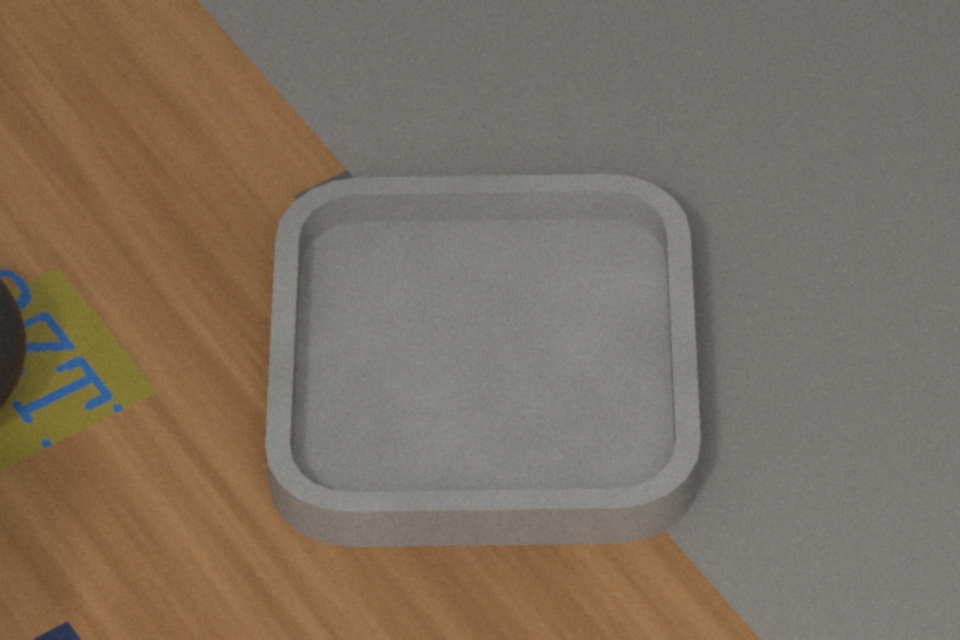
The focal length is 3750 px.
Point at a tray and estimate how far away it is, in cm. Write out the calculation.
Position in the image: (483, 362)
Edges: (269, 363), (696, 357)
Size in the image = sqrt((696 - 269)^2 + (363 - 357)^2) = 427 px
Physical size ≈ 9.7 cm
Distance = focal length * physical size / size in the image = 3750 * 9.7 / 427 = 85.2 cm
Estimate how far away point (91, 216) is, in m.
0.900
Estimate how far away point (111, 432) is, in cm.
85.5
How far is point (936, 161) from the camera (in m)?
0.906
